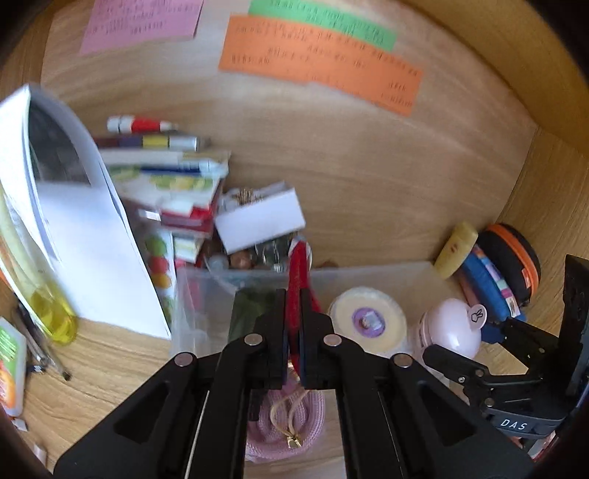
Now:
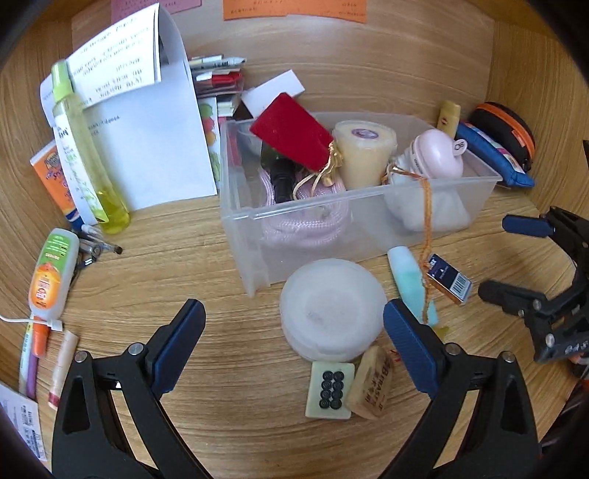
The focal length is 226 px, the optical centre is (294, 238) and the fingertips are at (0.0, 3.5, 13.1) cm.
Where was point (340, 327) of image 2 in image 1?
out of view
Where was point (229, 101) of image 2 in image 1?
[191, 240]
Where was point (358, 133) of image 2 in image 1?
[360, 323]
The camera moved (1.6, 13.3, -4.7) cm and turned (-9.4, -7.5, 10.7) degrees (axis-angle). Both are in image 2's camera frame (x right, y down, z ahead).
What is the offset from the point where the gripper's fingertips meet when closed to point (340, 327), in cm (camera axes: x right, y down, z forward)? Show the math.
Same point in image 1: out of view, so can't triangulate
Estimated depth ~ 11.4 cm
Right of the camera ~ 2.5 cm
Down from the camera ~ 4.8 cm
From the fingertips = (right, down, depth) - fingertips = (2.5, 4.8, 11.4) - (0.0, 3.5, 13.1) = (2.5, 1.3, -1.7) cm
Between the fingers? maybe
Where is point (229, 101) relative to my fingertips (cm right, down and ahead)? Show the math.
Same point in image 1: (191, 240)
Lens distortion: too large to triangulate
Estimated depth ~ 20.0 cm
Right of the camera ~ -6.9 cm
Down from the camera ~ -14.4 cm
From the fingertips = (right, down, depth) - fingertips = (-6.9, -14.4, 20.0) - (0.0, 3.5, 13.1) = (-6.9, -17.9, 6.9) cm
Between the fingers? no
